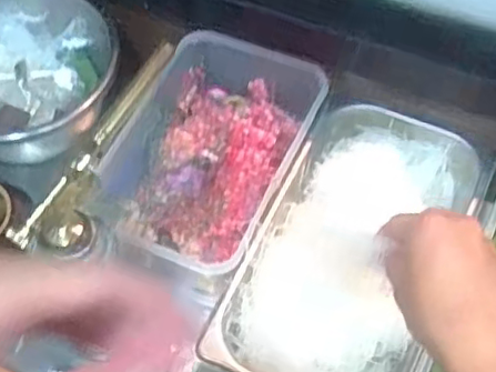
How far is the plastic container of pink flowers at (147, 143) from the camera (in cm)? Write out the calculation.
Opposite edges: (259, 45), (150, 253)
Real size ≈ 23.7 cm
Apparent size = sqrt((259 - 150)^2 + (253 - 45)^2) = 235 px
Focal length ≈ 690 px
Depth = focal length * real size / apparent size = 690 * 23.7 / 235 = 69.6 cm
